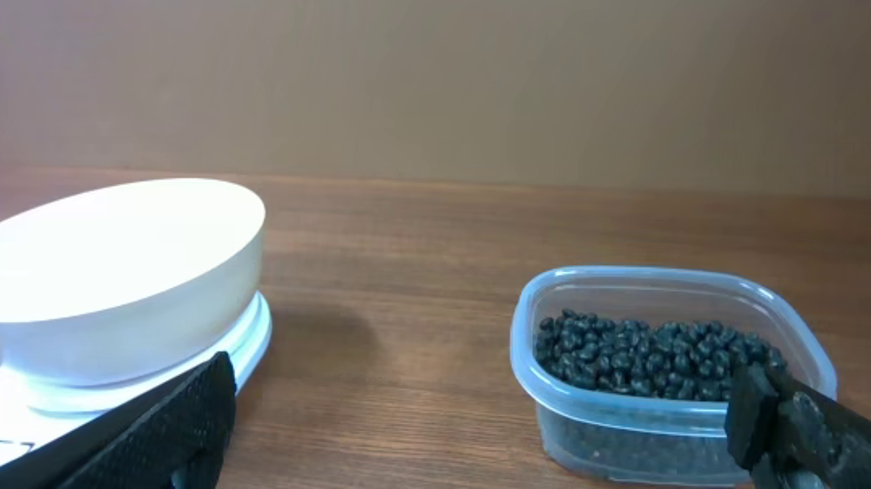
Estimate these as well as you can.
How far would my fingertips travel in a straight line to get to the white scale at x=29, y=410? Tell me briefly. About 13.4 inches straight-line.
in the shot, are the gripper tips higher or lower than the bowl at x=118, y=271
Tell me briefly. The gripper tips are lower in the shot.
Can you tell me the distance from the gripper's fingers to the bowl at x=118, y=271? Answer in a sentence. I'd put it at 15.3 inches.
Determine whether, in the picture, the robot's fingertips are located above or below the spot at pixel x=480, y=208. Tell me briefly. The robot's fingertips appear below the spot at pixel x=480, y=208 in the picture.
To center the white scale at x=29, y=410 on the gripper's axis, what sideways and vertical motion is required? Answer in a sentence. Go 10.3 inches to the left and 6.4 inches down.
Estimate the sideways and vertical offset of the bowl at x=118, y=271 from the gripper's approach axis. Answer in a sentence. The alignment correction needed for the bowl at x=118, y=271 in gripper coordinates is 10.6 inches to the left and 5.3 inches down.
